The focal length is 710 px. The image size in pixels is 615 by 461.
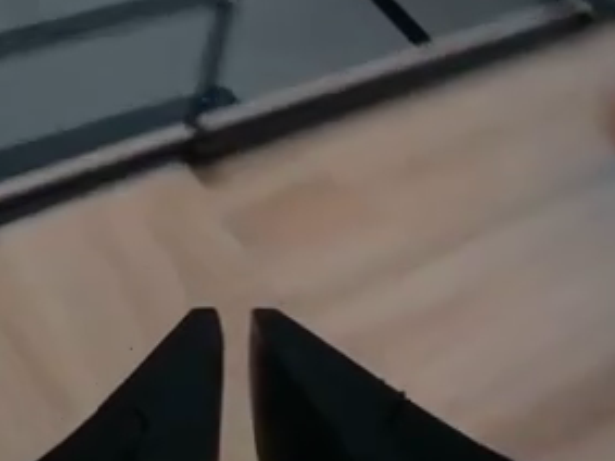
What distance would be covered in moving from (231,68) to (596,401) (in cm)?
150.9

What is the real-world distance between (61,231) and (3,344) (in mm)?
78

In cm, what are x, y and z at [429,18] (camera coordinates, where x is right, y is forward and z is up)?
(35.4, 223.7, 64.4)

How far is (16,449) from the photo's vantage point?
1.068 ft

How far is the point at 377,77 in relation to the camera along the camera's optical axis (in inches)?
23.48

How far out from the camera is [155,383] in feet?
0.25

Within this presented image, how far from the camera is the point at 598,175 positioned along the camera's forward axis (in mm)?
625

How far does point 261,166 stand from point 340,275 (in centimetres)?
10.2

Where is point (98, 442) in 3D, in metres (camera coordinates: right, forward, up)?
(-0.019, 0.062, -0.020)

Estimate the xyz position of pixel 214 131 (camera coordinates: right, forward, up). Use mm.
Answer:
(-70, 515, 73)

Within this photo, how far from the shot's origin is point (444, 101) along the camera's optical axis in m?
0.63

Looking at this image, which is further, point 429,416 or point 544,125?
point 544,125

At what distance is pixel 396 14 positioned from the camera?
220.3 centimetres

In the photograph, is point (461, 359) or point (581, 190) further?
point (581, 190)

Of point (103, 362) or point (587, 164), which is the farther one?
point (587, 164)

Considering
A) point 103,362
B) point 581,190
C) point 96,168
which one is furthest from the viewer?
point 581,190

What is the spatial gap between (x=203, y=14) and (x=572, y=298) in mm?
1637

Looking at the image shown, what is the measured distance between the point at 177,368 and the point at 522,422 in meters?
0.43

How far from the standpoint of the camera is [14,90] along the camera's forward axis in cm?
160.5

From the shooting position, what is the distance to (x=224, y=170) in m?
0.52

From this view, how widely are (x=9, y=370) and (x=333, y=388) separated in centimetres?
31.3

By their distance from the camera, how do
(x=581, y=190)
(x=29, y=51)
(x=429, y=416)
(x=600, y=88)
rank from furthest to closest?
(x=29, y=51), (x=600, y=88), (x=581, y=190), (x=429, y=416)

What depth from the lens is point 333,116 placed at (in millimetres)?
568
